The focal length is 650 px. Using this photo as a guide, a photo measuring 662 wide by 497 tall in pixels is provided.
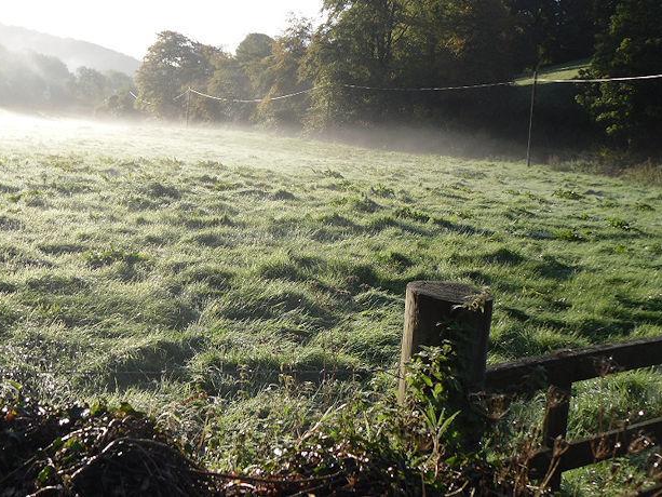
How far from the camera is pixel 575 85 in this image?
124 feet

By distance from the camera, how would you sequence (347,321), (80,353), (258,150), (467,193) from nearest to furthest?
(80,353) → (347,321) → (467,193) → (258,150)

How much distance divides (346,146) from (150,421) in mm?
37842

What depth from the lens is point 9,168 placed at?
14092mm

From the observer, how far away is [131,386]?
4285 mm

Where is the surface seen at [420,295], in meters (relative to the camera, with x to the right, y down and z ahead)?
(0.34, 0.18, 2.47)

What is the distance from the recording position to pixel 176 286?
6.36m

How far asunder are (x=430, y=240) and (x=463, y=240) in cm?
51

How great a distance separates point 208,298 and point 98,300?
39.1 inches

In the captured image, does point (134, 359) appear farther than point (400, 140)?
No

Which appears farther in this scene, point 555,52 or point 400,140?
point 555,52

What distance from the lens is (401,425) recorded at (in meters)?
2.41

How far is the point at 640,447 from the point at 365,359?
2.72 m

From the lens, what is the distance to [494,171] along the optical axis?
24.5m

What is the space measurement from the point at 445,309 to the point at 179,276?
15.3 feet

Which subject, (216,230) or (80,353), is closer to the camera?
(80,353)

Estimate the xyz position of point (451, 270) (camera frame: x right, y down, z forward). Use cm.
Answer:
(147, 27, 788)

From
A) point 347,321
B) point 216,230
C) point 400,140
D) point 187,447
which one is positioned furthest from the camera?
point 400,140

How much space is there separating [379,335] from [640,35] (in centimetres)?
3102

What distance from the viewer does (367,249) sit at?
873 cm

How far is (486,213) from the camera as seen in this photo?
12601 millimetres

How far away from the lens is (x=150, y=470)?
1.84 metres

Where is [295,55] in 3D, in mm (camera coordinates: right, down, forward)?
(-2856, -15443, 51780)
